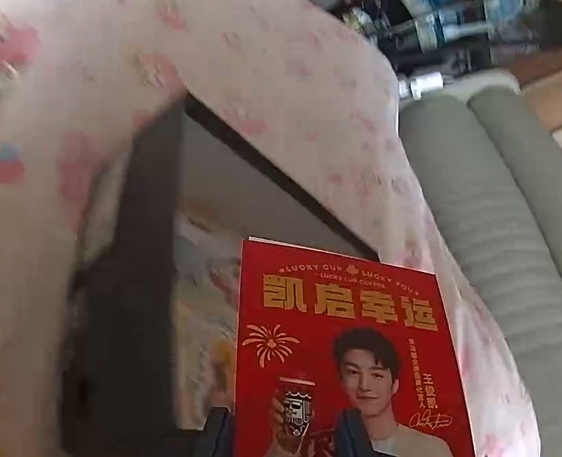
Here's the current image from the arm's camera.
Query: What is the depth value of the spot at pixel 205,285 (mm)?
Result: The camera is 323 mm from the spot at pixel 205,285.
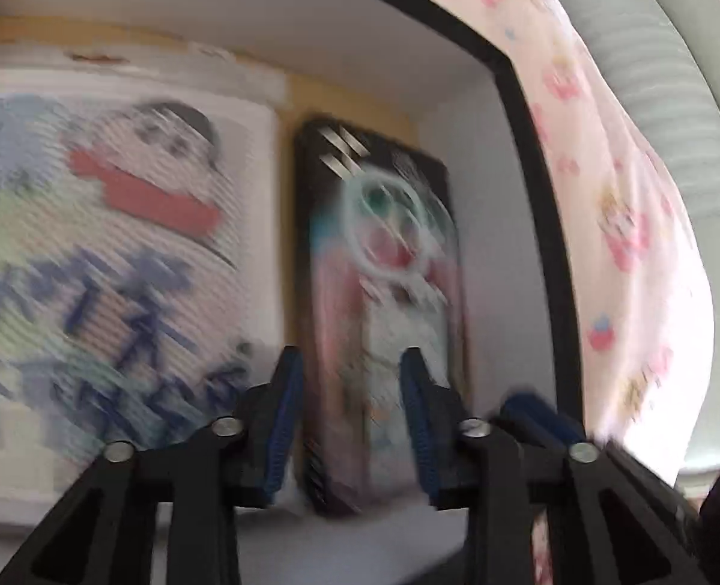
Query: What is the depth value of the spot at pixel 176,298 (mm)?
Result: The camera is 137 mm from the spot at pixel 176,298.
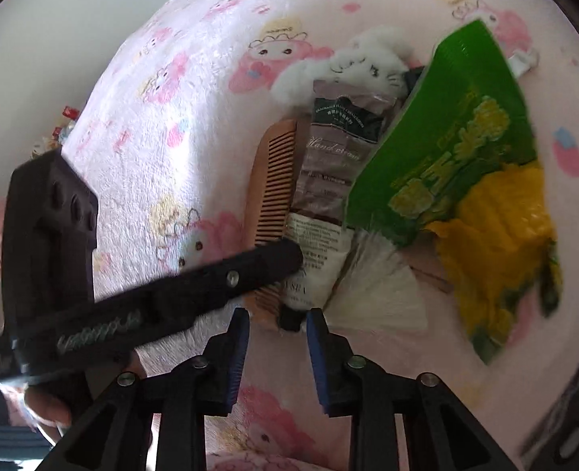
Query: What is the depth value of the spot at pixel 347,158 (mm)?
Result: The camera is 113 mm from the spot at pixel 347,158.
